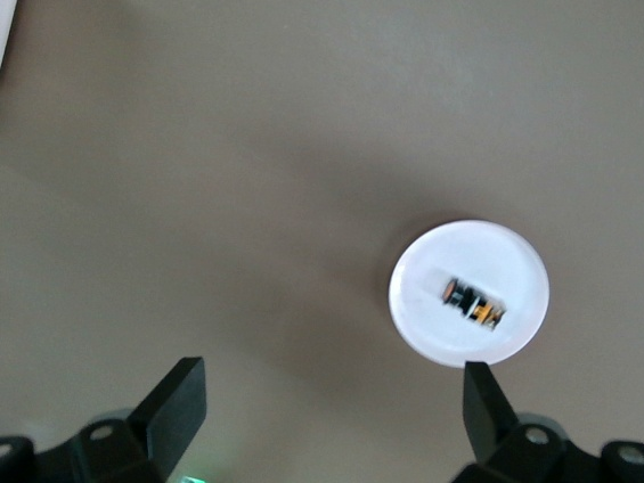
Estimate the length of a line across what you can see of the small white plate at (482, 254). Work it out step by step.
Actual size ≈ 18.7 cm
Edges: (389, 293), (548, 293)
Size in the image = 548 − 389 = 159 px
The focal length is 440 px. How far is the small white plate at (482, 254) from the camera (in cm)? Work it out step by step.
Depth = focal length × actual size / size in the image = 440 × 18.7 / 159 = 51.7 cm
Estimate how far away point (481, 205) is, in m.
0.515
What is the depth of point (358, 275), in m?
0.549
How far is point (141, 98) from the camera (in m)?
0.526
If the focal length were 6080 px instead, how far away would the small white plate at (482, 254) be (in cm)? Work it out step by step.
Depth = focal length × actual size / size in the image = 6080 × 18.7 / 159 = 715.1 cm
